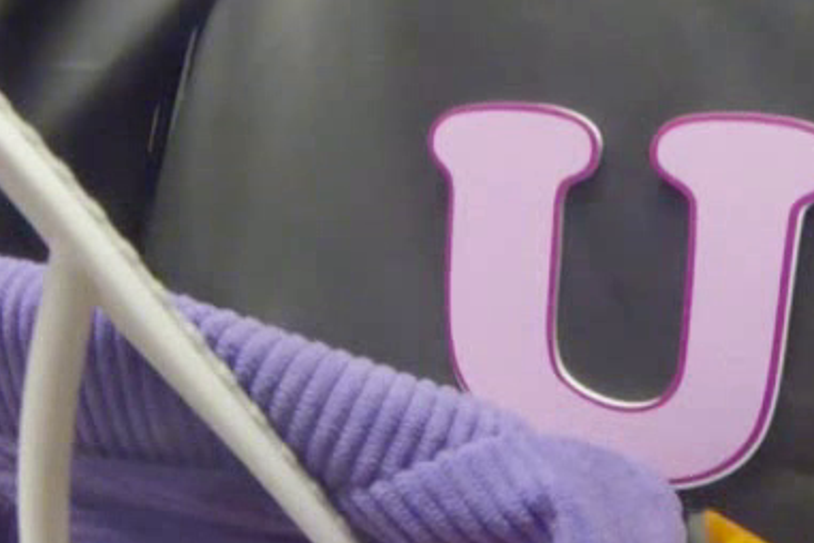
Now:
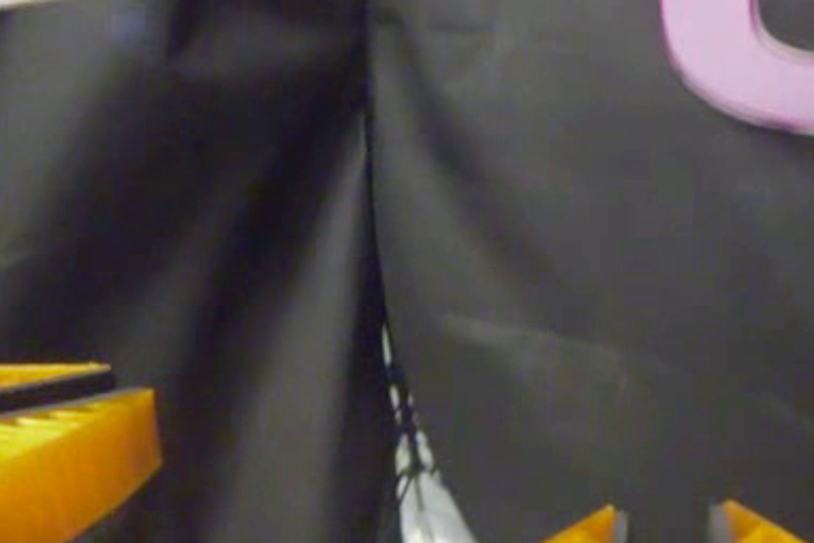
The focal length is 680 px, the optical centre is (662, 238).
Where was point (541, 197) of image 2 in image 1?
hidden
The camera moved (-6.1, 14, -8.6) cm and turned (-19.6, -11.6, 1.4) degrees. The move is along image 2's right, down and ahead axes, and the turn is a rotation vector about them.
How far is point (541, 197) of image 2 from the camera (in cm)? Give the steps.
Same point in image 1: hidden, so can't triangulate
Estimated depth ≈ 69.3 cm
